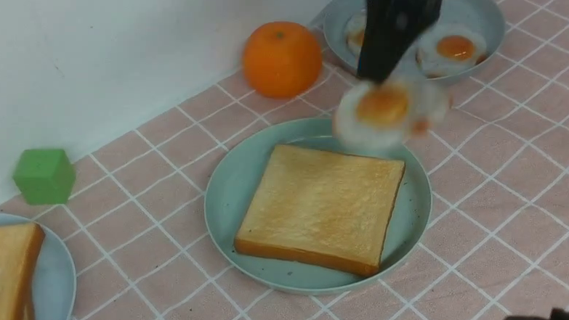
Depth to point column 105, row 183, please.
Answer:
Somewhere near 0.623 metres.
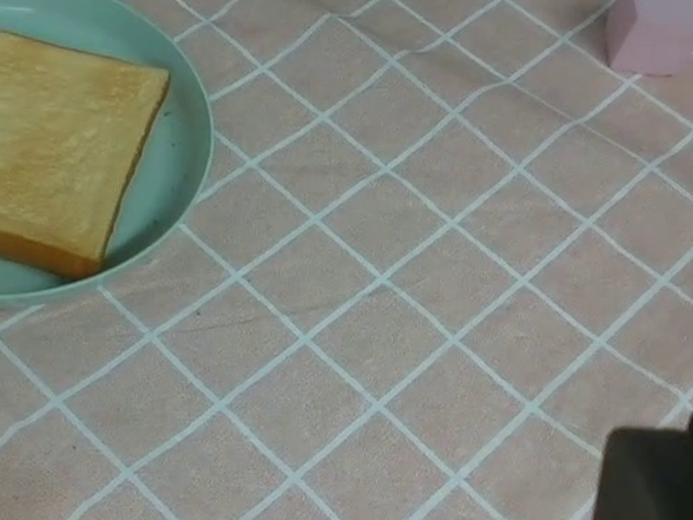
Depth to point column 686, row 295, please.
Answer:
Somewhere near 0.592 metres.
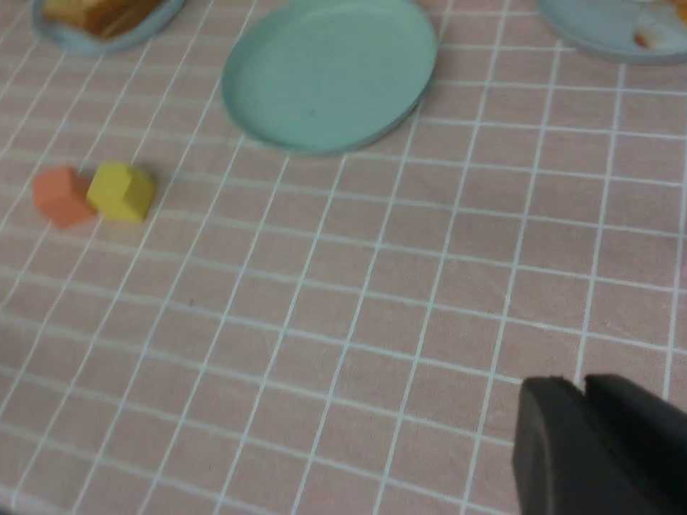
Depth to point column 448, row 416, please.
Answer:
Somewhere near 0.401 metres.
